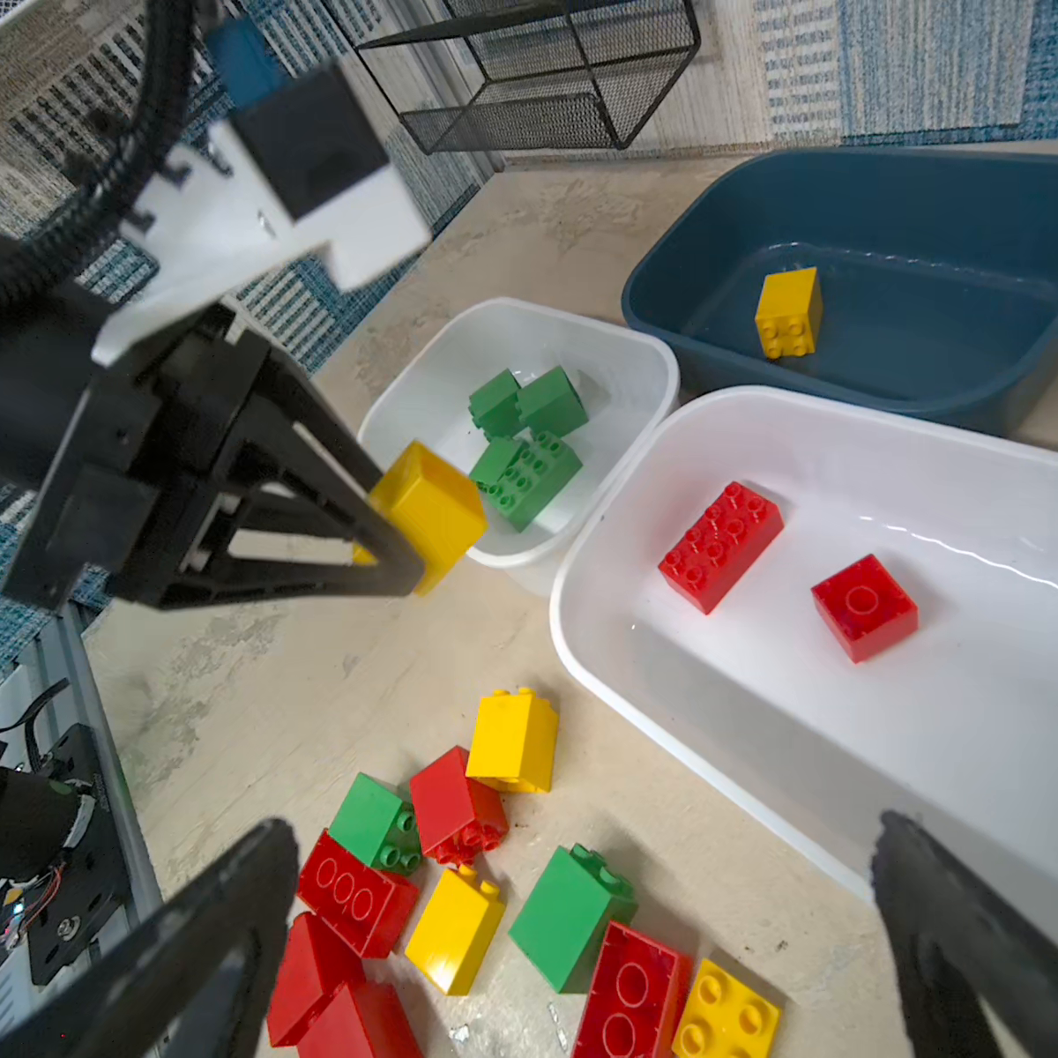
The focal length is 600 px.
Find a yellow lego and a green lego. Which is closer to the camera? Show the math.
Yellow lego: at (464, 912), depth ≈ 28.2 cm
Green lego: at (581, 897), depth ≈ 24.7 cm
Depths: 24.7 < 28.2
Closer: green lego
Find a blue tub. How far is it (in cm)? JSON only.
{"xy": [963, 248], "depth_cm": 34.9}
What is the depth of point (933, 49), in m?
0.425
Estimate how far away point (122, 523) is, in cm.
14.9
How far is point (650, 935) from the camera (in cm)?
25.7
